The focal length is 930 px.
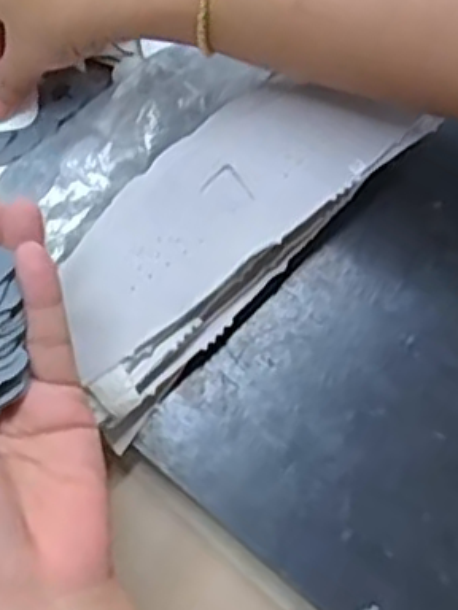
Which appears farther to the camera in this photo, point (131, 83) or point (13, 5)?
point (131, 83)

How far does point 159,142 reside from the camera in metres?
0.430

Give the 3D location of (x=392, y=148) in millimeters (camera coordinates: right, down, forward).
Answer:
(73, -71, 421)

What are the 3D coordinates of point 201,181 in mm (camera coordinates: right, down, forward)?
(-12, -55, 406)

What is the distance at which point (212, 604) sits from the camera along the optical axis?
40.1cm

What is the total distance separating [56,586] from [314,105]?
24.1 cm

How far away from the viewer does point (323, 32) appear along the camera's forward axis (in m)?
0.368

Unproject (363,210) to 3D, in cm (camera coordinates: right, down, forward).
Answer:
(6.3, -4.5, 44.2)

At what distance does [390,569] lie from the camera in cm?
38.8

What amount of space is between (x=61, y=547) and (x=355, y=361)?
0.171 meters

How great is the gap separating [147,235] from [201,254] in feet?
0.080

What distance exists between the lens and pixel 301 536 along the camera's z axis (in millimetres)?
391

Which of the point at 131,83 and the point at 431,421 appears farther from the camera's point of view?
the point at 131,83

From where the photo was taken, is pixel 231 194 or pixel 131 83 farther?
pixel 131 83

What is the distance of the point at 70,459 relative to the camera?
1.027ft

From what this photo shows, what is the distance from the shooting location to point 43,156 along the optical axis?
17.43 inches

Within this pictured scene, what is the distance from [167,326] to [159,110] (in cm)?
11.8

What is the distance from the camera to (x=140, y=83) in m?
0.457

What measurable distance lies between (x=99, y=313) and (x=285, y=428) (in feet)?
0.310

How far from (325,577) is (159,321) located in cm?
12.1

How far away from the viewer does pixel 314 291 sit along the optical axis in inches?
16.82
